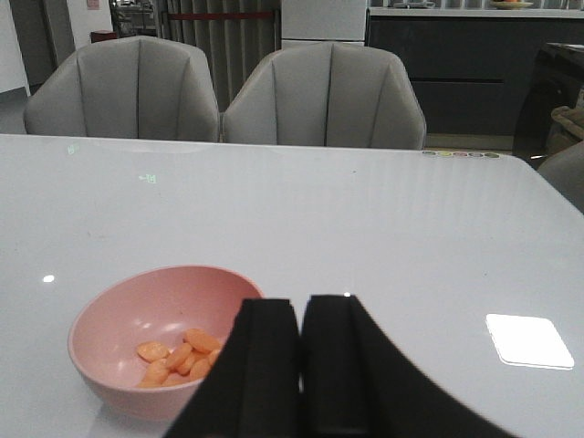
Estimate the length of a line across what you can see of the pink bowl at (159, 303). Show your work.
Physical size ≈ 12.7 cm
Edges: (103, 401), (197, 265)
Size in the image = √((197 - 103)² + (401 - 265)²) = 165 px
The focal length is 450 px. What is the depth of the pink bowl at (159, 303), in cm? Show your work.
Depth = focal length · physical size / size in the image = 450 · 12.7 / 165 = 34.6 cm
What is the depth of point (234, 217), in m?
0.60
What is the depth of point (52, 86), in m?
1.12
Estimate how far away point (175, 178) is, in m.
0.72
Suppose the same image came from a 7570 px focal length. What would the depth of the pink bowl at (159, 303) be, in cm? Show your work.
Depth = focal length · physical size / size in the image = 7570 · 12.7 / 165 = 582.7 cm
